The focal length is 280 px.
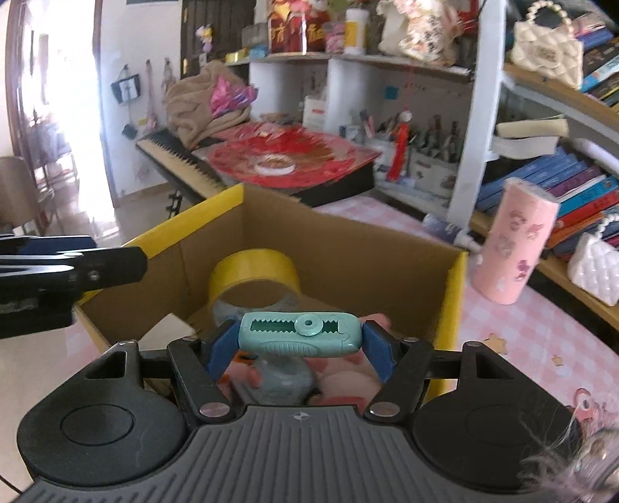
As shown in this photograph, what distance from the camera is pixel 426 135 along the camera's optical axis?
629mm

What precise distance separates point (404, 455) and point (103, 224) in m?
2.46

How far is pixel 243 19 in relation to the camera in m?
1.13

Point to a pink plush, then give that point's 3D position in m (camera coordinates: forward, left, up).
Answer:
(348, 375), at (0.180, -0.034, -0.080)

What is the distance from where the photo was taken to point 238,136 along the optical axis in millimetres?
725

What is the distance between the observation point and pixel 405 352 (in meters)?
0.09

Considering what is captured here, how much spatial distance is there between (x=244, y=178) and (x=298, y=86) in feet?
2.42

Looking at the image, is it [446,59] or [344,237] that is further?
[446,59]

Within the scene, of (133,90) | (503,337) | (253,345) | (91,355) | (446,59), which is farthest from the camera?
(133,90)

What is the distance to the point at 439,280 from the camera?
23.4cm

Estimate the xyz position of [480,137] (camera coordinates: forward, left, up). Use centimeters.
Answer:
(37.0, -29.3, 19.2)

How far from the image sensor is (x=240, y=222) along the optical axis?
322 millimetres

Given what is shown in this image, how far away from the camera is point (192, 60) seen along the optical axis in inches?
67.43

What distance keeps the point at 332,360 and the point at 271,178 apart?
387mm

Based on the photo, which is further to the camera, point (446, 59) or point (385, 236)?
point (446, 59)

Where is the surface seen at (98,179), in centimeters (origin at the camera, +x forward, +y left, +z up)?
(202.6, 174.9, 67.4)

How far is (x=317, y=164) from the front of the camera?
1.812 feet

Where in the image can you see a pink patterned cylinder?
[515,244]

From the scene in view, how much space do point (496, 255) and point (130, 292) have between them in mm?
416

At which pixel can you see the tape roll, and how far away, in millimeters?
(252, 277), 237 millimeters

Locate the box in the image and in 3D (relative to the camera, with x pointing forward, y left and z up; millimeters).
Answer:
(348, 248), at (268, -47, 8)
